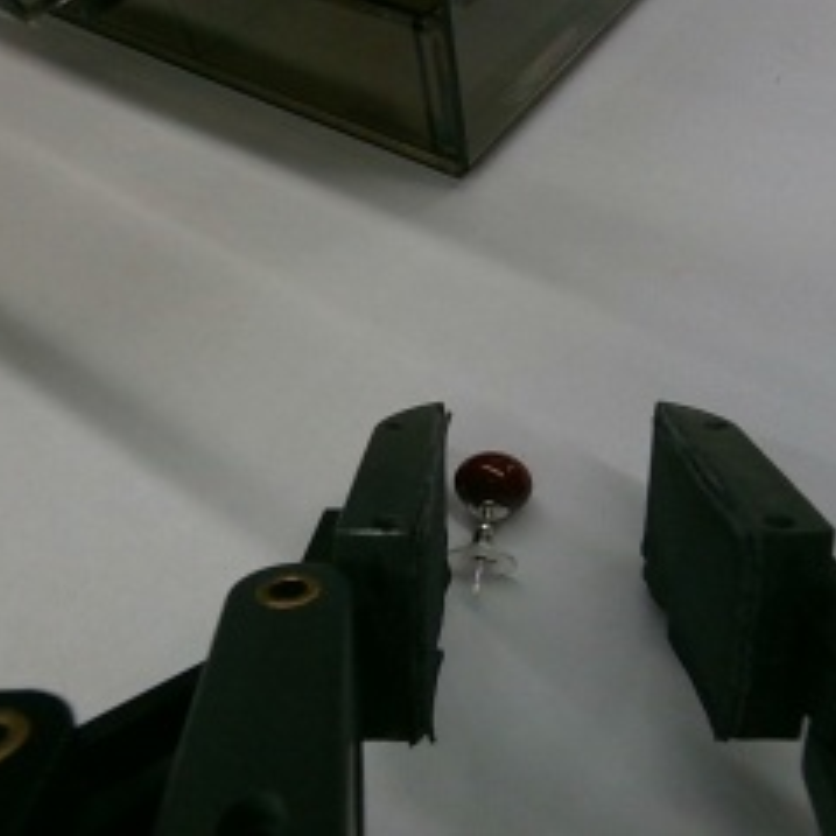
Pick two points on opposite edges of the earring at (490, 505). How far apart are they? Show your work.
True size ~ 1.8 cm
Edges: (485, 576), (495, 454)
Size in pixels = sqrt((495 - 485)**2 + (576 - 454)**2) = 122 px
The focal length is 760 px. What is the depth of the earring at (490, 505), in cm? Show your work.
Distance = focal length * true size / size in pixels = 760 * 1.8 / 122 = 11.2 cm
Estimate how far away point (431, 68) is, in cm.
13.8
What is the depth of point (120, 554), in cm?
11.9
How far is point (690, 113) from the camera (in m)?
0.162
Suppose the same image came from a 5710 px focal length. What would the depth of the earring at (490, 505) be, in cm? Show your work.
Distance = focal length * true size / size in pixels = 5710 * 1.8 / 122 = 84.2 cm
